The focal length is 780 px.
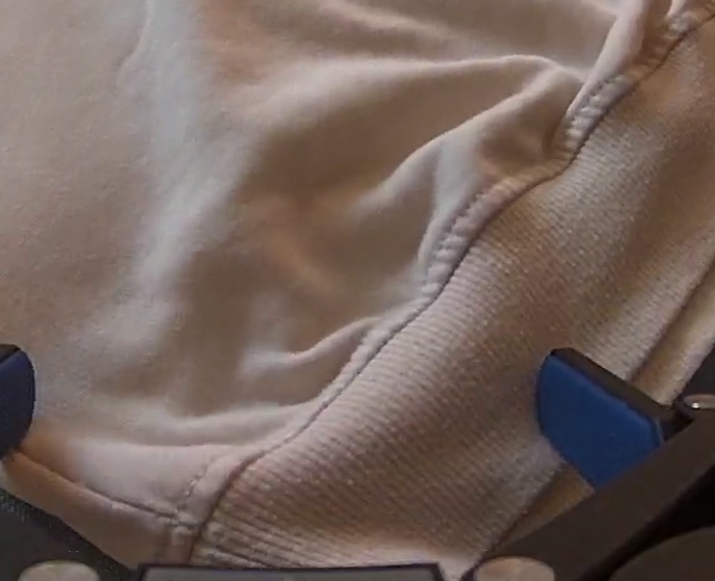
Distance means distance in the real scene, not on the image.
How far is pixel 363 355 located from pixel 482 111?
0.07m

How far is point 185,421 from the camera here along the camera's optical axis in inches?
5.81

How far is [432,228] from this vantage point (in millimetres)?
168

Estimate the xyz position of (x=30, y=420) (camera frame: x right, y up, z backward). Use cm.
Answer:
(-5.9, -2.5, -13.2)

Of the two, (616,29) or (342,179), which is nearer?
(342,179)

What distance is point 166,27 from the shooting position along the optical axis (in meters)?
0.18

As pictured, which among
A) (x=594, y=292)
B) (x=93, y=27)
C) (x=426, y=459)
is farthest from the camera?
(x=93, y=27)

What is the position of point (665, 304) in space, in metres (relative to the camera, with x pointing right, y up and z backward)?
(0.072, -0.005, -0.171)

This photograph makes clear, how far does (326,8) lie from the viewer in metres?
0.20

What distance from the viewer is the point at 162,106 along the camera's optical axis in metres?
0.18

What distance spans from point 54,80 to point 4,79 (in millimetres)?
14

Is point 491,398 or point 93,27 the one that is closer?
point 491,398

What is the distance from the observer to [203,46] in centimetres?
18.0

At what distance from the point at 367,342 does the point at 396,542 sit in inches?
1.64

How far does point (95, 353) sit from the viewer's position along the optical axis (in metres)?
0.15

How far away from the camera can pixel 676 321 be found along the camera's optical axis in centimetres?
17.1

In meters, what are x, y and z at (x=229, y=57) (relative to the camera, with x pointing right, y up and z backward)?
(-0.031, 0.056, -0.181)

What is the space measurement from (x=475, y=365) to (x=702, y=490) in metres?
0.08

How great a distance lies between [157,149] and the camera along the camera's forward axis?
0.17 meters

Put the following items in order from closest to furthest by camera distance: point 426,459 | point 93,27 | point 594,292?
1. point 426,459
2. point 594,292
3. point 93,27

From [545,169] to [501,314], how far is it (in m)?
0.04

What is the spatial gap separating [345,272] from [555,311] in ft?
0.15

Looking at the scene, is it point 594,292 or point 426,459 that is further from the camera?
point 594,292
